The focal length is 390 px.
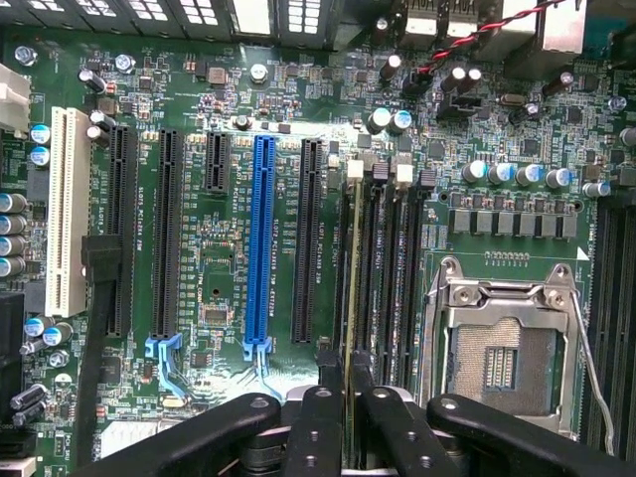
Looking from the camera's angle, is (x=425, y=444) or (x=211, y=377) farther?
(x=211, y=377)

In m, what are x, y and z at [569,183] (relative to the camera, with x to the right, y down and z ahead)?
(0.122, -0.029, 0.187)

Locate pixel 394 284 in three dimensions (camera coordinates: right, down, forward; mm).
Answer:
(35, 19, 180)

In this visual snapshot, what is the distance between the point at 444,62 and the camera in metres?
0.178

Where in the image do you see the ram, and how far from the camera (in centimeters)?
[350, 279], 17.7 centimeters

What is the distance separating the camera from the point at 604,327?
18.6cm

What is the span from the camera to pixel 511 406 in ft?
0.607

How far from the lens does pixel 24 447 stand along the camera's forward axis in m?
0.170

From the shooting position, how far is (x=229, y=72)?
0.175 meters

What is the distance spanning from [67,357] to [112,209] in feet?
0.232

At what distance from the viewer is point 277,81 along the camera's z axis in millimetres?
176

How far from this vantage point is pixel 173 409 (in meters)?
0.177

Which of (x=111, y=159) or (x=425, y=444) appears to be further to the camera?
(x=111, y=159)

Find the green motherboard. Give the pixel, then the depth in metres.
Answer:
(230, 88), 0.175 metres

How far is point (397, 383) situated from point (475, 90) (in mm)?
141

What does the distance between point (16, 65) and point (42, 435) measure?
0.165 meters

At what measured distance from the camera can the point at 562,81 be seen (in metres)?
0.173

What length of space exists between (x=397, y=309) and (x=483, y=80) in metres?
0.115

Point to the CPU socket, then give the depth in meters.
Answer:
(502,357), 0.186 meters

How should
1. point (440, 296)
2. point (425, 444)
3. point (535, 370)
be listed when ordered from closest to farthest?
point (425, 444) → point (440, 296) → point (535, 370)
